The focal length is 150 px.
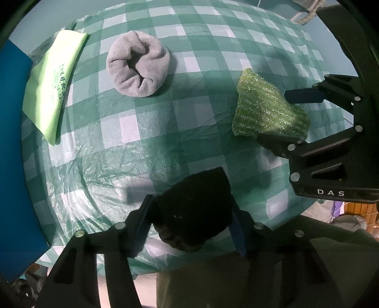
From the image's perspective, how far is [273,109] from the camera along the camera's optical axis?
12.2cm

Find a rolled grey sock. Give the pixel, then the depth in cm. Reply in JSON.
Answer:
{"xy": [138, 64], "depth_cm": 10.4}

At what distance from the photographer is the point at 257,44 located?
0.463 ft

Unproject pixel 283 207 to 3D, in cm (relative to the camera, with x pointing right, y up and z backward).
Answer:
(11.5, -5.8, -14.4)

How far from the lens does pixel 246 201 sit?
13.5 cm

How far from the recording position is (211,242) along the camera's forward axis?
13.0 centimetres

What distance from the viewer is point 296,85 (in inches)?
5.94

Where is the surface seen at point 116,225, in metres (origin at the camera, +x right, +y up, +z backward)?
(-0.045, -0.041, -0.074)

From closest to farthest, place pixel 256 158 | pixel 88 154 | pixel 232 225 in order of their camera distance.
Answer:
pixel 232 225, pixel 88 154, pixel 256 158

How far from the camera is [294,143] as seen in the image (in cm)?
9.1

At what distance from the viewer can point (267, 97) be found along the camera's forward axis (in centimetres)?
12.2

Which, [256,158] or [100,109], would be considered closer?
[100,109]

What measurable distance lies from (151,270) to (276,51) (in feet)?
1.10

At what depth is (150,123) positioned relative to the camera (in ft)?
0.40

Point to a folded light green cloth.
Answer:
[51,80]

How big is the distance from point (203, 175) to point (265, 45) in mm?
213

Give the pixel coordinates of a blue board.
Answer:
[11,141]

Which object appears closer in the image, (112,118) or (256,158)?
(112,118)

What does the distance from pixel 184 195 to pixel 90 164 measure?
9.1cm

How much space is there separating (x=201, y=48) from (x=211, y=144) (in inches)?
4.39
